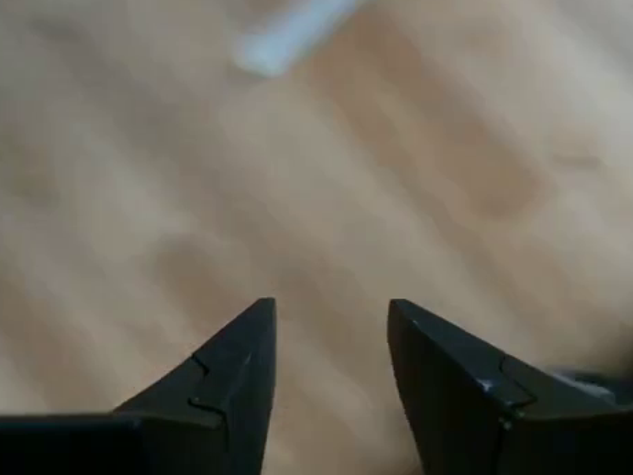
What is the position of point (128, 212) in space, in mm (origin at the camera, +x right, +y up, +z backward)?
(-100, 13, -233)

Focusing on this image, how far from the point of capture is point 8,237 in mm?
233

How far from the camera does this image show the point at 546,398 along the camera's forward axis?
6.1 cm

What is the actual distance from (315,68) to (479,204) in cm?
11.0

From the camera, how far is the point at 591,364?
0.765 ft

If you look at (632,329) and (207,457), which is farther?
(632,329)

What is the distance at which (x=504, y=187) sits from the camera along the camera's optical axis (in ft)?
0.763

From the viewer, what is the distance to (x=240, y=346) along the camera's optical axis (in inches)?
3.04

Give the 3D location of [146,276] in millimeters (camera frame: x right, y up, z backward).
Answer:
(-91, -21, -233)

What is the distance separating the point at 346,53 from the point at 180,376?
0.207m

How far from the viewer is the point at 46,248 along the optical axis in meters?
0.233

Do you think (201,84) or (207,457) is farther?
(201,84)

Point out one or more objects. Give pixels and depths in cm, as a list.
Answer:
- little (297, 30): 23.3 cm

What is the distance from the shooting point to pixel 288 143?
233mm

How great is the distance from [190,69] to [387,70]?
10.4 centimetres

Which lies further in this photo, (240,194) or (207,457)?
(240,194)

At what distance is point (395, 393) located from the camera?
23.3cm

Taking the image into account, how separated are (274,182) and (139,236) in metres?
0.077
